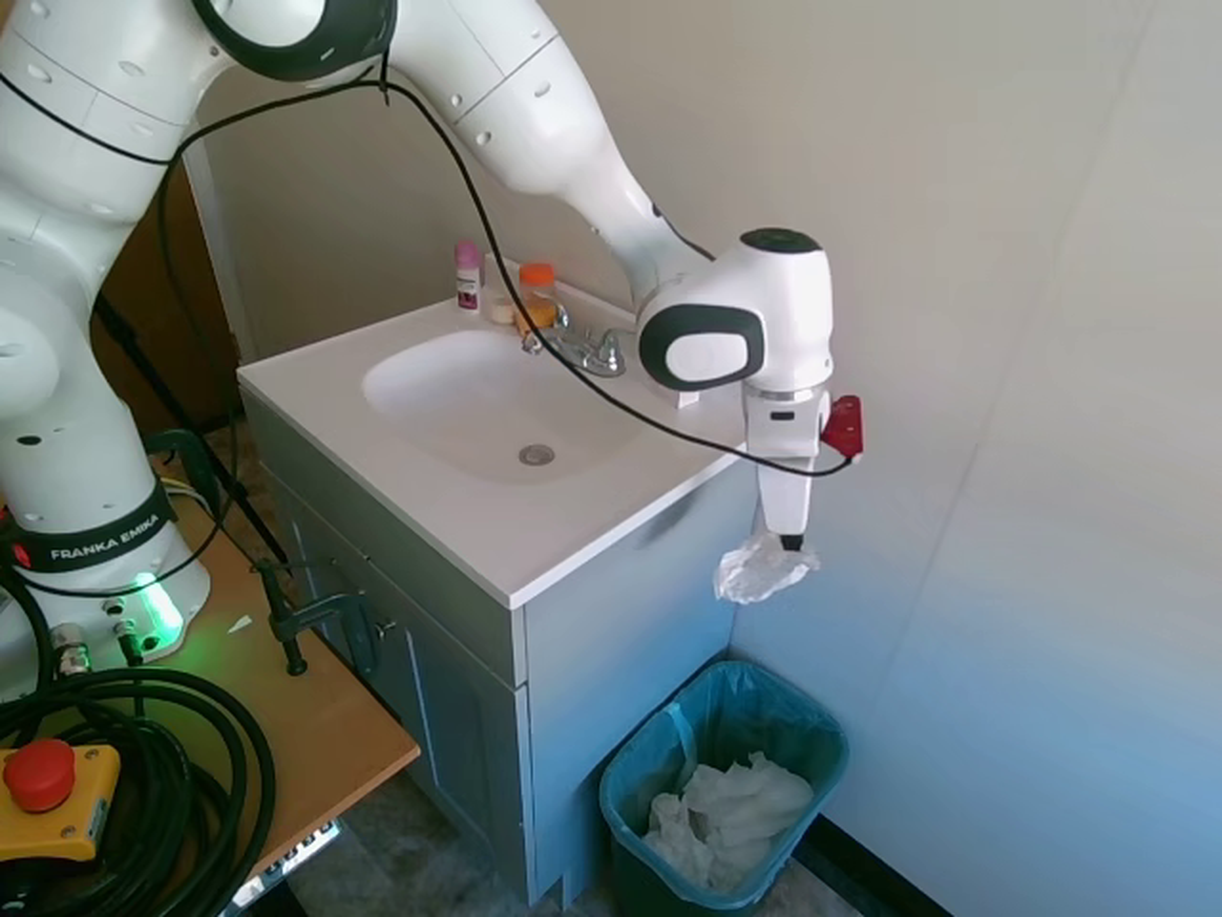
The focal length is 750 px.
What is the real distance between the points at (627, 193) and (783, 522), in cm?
33.2
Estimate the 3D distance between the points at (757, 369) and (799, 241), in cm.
11.1
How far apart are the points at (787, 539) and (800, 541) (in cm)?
1.4
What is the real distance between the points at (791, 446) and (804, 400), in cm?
5.1
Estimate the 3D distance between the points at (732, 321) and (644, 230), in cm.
14.6
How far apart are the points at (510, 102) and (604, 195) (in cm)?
16.2
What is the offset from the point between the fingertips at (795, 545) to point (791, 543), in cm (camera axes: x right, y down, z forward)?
-0.7, -0.3, -1.2
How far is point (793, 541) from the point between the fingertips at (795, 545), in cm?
1.7
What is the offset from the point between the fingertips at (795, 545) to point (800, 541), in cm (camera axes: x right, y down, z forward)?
0.2, -0.6, -1.8
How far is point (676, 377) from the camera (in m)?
0.649
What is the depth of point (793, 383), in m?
0.670
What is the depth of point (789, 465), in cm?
66.5
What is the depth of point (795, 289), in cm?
62.7
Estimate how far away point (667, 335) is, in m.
0.633
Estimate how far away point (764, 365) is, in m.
0.657
